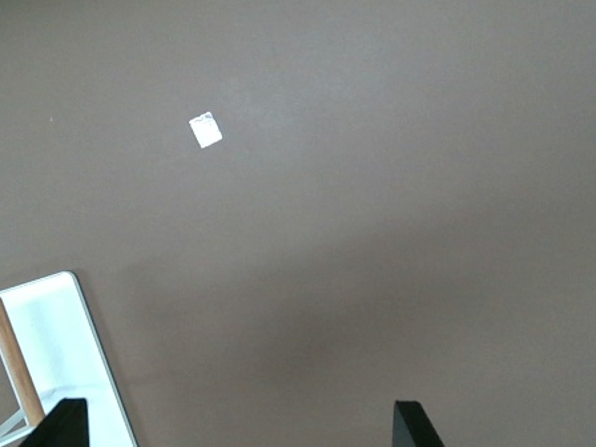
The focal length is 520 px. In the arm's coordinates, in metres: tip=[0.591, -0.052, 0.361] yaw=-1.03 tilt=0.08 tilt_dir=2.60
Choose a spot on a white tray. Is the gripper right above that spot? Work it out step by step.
White tray: pixel (48, 310)
Spot straight below the gripper: (290, 233)
Error right in the image ≈ -0.256 m
Error up in the image ≈ -0.081 m
Image right, in the arm's axes = (cos(yaw), sin(yaw)) = (cos(-1.03), sin(-1.03)) = (0.515, -0.857)
Image up, in the arm's axes = (-sin(yaw), cos(yaw)) = (0.857, 0.515)
Move = error right × image right + error up × image up = -0.256 × (0.515, -0.857) + (-0.081) × (0.857, 0.515) = (-0.201, 0.178) m
Target = tip + move = (0.591, -0.052) + (-0.201, 0.178) = (0.390, 0.126) m
Distance to move = √((-0.201)² + 0.178²) = 0.268 m
Lined up (within 0.02 m)? 0.268 ≥ 0.02, so no
